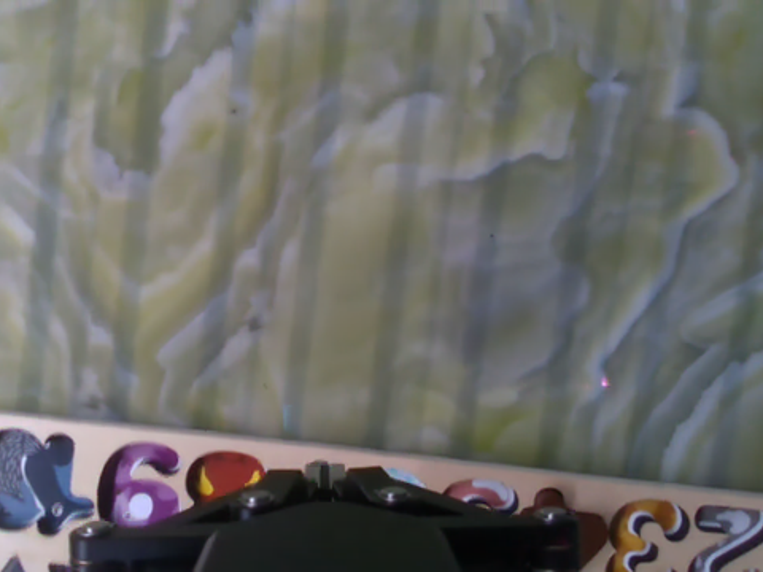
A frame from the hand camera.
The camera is 33.1 cm above the table.
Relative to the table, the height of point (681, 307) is 0.0 cm.
